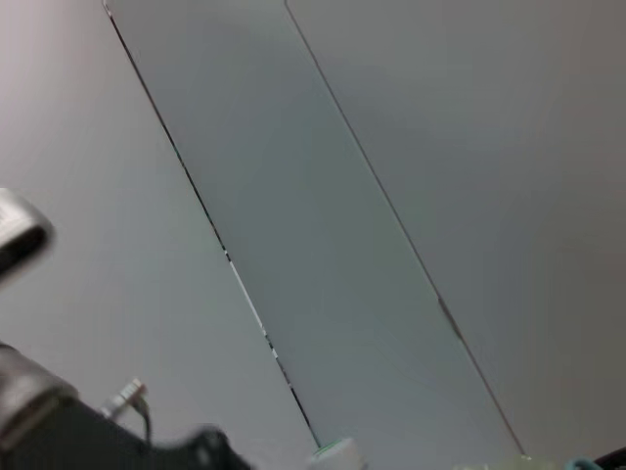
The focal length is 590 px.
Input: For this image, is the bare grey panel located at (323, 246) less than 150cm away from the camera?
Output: yep
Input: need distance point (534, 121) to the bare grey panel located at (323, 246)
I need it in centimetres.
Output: 33.9
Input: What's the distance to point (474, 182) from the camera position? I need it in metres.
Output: 0.550
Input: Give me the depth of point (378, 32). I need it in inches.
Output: 23.1
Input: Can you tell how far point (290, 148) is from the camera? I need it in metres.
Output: 0.752
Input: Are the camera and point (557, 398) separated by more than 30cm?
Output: yep
